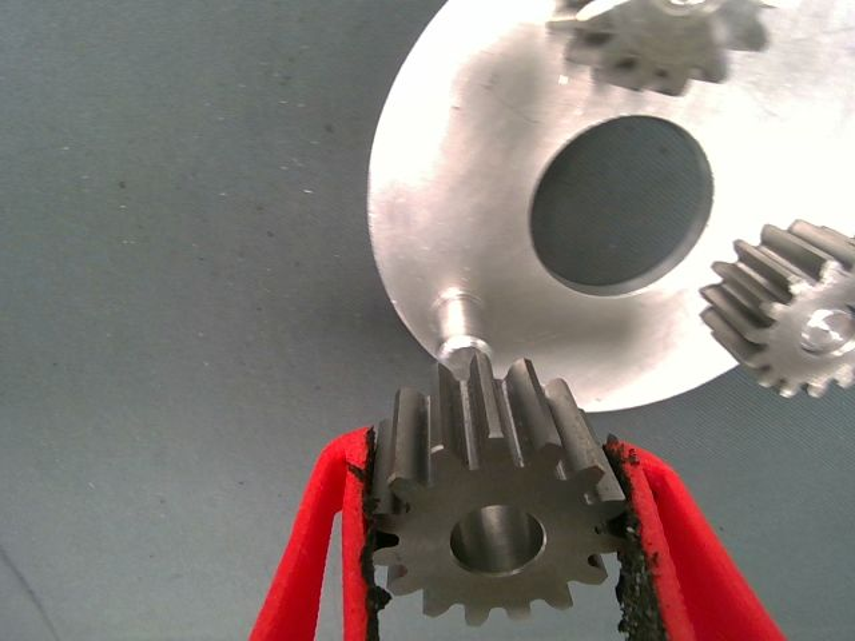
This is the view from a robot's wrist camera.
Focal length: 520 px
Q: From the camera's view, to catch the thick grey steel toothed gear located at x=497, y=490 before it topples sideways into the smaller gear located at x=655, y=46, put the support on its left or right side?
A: right
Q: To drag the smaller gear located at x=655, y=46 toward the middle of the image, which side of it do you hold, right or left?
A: left
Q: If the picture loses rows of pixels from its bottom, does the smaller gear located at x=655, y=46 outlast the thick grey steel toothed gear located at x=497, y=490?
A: yes
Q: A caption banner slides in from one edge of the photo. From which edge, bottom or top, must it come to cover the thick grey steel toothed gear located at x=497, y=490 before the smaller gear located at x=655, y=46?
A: bottom
